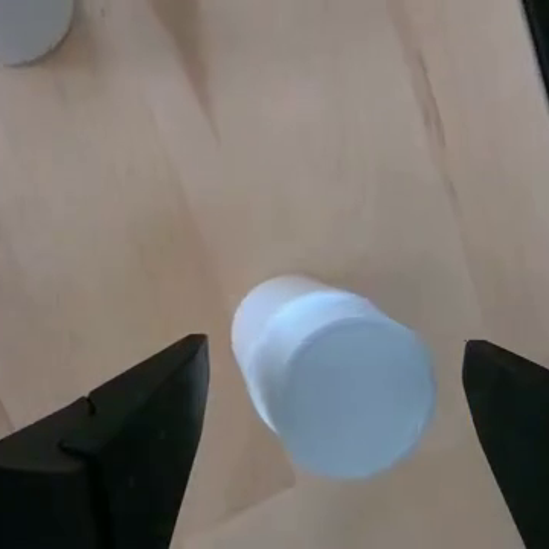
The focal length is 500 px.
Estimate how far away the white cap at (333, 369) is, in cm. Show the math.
Real size ≈ 3.5 cm
Edge pixels: (265, 420), (396, 323)
Apparent size = √((396 − 265)² + (420 − 323)²) = 163 px
Depth = focal length × real size ÷ apparent size = 500 × 3.5 ÷ 163 = 10.7 cm
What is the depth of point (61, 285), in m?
0.16
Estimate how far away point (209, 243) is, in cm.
17.2
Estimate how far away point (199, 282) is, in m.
0.17
